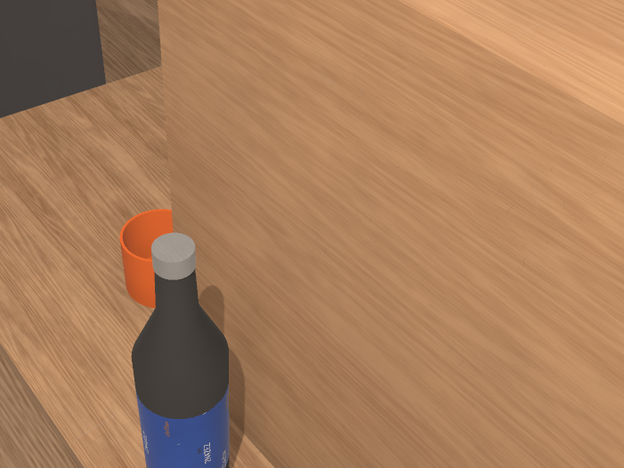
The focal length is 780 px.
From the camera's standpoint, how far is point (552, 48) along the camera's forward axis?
0.356m

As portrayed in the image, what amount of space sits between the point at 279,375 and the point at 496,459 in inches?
9.31

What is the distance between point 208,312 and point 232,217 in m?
0.148

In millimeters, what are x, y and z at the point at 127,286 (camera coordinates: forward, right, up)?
(903, -212, -60)

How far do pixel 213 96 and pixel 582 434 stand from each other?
0.328m

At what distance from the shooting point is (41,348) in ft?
2.773

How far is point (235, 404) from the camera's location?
2.522ft

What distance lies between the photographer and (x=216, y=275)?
67.6cm

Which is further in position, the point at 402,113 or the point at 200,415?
the point at 200,415

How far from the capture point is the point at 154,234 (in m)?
0.932

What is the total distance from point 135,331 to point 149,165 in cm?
29.9

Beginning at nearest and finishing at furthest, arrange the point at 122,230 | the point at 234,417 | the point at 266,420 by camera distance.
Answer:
the point at 266,420
the point at 234,417
the point at 122,230

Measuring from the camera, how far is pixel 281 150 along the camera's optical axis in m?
0.515

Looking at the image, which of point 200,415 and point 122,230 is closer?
point 200,415

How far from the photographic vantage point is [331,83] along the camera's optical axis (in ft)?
1.464

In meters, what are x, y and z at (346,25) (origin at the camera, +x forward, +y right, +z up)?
(0.416, 0.018, 0.111)

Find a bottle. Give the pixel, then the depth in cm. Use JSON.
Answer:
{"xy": [182, 383], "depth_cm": 59.1}

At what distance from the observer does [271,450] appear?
747 mm
